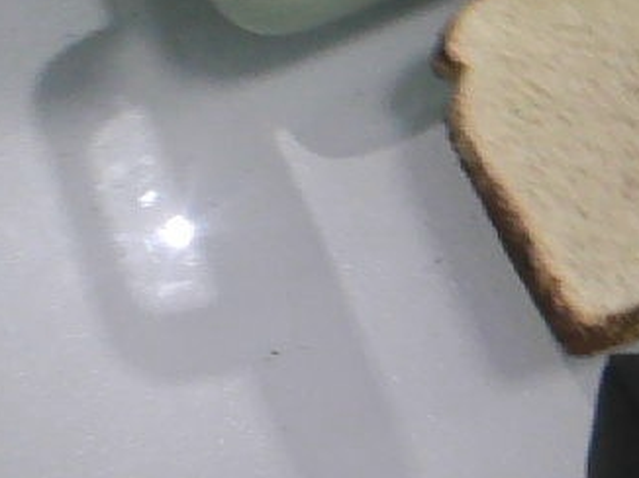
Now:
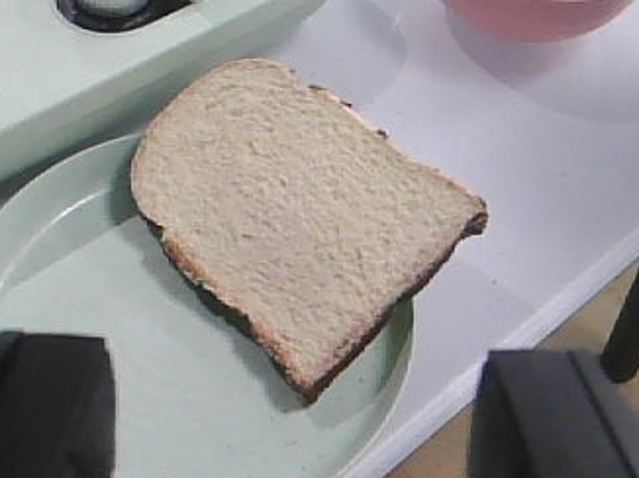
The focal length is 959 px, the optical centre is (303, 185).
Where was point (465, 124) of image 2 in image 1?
out of view
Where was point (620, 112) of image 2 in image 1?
out of view
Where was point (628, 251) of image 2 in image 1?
out of view
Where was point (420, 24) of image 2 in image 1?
out of view
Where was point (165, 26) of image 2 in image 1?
out of view
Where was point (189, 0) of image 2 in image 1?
out of view
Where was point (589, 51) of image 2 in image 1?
out of view
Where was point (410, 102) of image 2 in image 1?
out of view
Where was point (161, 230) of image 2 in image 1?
out of view
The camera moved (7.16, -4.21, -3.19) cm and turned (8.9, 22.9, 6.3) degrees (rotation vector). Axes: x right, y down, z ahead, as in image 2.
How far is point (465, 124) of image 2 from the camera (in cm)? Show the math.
Same point in image 1: out of view, so can't triangulate
Depth ≈ 49.0 cm
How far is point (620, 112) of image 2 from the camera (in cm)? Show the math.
Same point in image 1: out of view, so can't triangulate
Depth ≈ 50.2 cm
